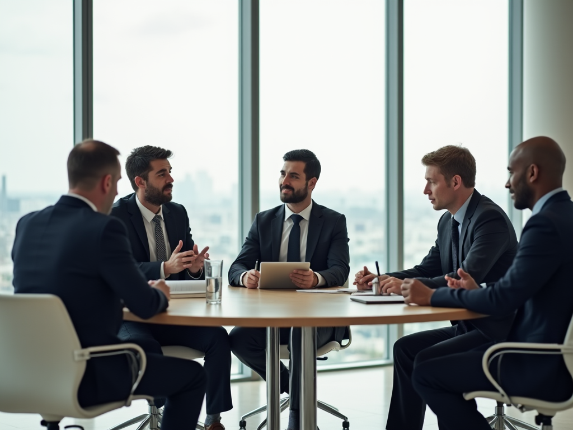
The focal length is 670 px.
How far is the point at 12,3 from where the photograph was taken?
4492 millimetres

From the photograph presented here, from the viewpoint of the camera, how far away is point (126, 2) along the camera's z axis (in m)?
4.93

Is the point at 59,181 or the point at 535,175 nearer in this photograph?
the point at 535,175

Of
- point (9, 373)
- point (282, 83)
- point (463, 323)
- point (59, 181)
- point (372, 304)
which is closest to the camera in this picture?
point (9, 373)

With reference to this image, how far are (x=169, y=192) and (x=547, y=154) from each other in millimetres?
2106

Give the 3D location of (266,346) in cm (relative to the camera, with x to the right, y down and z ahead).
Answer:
(-11, 71, 365)

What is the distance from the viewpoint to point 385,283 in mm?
3092

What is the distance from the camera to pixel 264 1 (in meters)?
5.45

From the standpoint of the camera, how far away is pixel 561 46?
629 centimetres

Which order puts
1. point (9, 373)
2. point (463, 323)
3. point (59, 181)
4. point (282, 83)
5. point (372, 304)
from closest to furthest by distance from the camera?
1. point (9, 373)
2. point (372, 304)
3. point (463, 323)
4. point (59, 181)
5. point (282, 83)

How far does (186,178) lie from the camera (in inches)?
205

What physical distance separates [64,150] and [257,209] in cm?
152

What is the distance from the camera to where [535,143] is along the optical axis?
106 inches

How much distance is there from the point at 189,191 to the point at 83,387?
296cm

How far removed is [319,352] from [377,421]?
0.95 m

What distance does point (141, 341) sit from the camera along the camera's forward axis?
3105 millimetres

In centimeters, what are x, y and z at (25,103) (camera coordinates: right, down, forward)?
(-177, -76, 457)

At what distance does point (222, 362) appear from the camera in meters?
3.47

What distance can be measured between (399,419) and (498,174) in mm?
3864

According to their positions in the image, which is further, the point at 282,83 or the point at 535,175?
the point at 282,83

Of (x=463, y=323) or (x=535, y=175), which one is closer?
(x=535, y=175)

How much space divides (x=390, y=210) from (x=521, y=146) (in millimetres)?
3304

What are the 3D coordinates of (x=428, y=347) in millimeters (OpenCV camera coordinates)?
(687, 644, 3262)
